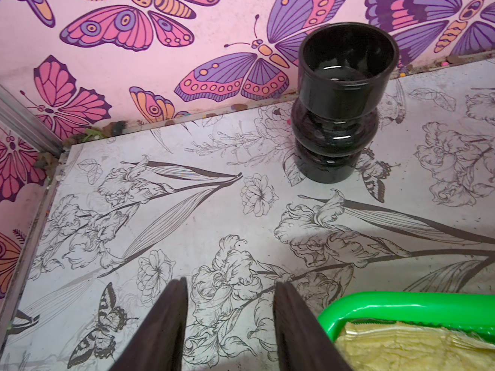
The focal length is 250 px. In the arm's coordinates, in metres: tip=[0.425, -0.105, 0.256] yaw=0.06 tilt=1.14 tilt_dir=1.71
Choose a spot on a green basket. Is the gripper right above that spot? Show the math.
Green basket: at (472, 314)
Where the gripper would land: (268, 339)
Offset right in the picture ≈ 0.161 m
Offset up in the picture ≈ 0.007 m
Picture right, in the arm's axes = (cos(yaw), sin(yaw)) = (cos(0.06), sin(0.06)) = (0.998, 0.060)
Picture up, in the arm's axes = (-sin(yaw), cos(yaw)) = (-0.060, 0.998)
Move = offset right · picture right + offset up · picture up = 0.161 · (0.998, 0.060) + 0.007 · (-0.060, 0.998) = (0.160, 0.017) m
Target = tip + move = (0.425, -0.105) + (0.160, 0.017) = (0.585, -0.088) m
Distance to move = √(0.160² + 0.017²) = 0.161 m
Lined up (within 0.02 m)? 0.161 ≥ 0.02, so no
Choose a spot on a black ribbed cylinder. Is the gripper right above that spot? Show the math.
Black ribbed cylinder: at (349, 53)
Where the gripper would land: (268, 339)
Offset right in the picture ≈ 0.121 m
Offset up in the picture ≈ 0.235 m
Picture right, in the arm's axes = (cos(yaw), sin(yaw)) = (cos(0.06), sin(0.06)) = (0.998, 0.060)
Picture up, in the arm's axes = (-sin(yaw), cos(yaw)) = (-0.060, 0.998)
Move = offset right · picture right + offset up · picture up = 0.121 · (0.998, 0.060) + 0.235 · (-0.060, 0.998) = (0.107, 0.242) m
Target = tip + move = (0.425, -0.105) + (0.107, 0.242) = (0.532, 0.137) m
Distance to move = √(0.107² + 0.242²) = 0.265 m
Lined up (within 0.02 m)? 0.265 ≥ 0.02, so no
